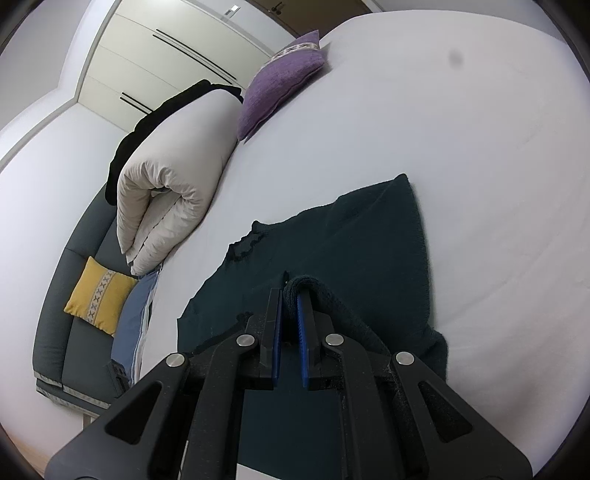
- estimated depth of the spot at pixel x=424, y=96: 0.215 metres.
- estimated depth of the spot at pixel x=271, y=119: 0.666 metres.
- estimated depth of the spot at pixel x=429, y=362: 0.114 metres.
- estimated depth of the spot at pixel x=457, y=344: 0.107 metres.
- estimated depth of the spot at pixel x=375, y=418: 0.042 metres.
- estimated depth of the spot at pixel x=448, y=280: 0.133 metres.
